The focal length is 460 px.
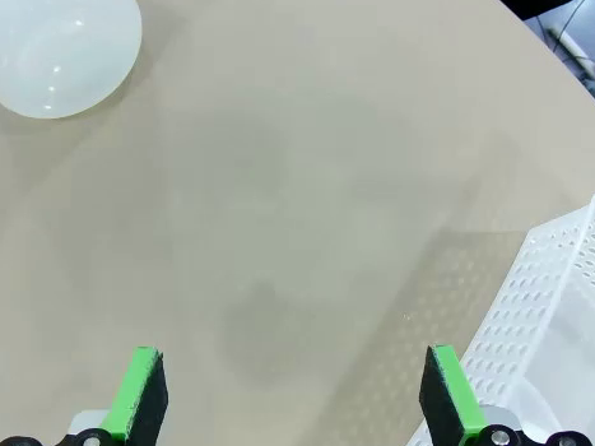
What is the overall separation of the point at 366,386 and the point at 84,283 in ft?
0.570

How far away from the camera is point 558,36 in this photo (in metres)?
1.513

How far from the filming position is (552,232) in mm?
271

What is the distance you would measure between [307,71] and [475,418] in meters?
0.240

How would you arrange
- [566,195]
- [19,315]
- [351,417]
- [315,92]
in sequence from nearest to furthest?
1. [19,315]
2. [351,417]
3. [315,92]
4. [566,195]

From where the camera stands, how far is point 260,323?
0.255m

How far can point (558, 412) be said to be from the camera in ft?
0.942

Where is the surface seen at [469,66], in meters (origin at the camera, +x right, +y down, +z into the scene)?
(0.128, -0.116, 0.315)

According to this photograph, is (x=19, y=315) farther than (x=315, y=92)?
No

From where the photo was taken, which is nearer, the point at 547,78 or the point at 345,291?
the point at 345,291

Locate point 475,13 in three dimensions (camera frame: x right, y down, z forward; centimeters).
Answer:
(14.4, -16.8, 32.6)

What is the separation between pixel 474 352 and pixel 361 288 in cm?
8.6

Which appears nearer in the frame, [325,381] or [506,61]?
[325,381]

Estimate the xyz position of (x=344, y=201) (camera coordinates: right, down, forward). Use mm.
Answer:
(28, -13, 277)

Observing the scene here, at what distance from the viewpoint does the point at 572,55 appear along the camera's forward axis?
4.949 feet

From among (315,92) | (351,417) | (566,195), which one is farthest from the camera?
(566,195)

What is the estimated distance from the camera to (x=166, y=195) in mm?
255

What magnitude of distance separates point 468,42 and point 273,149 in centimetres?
17.9

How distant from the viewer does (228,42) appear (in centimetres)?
27.8

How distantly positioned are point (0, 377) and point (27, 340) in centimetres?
3.0

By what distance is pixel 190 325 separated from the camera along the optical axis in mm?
247

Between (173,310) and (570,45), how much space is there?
1.844 m

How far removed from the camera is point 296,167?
274 millimetres
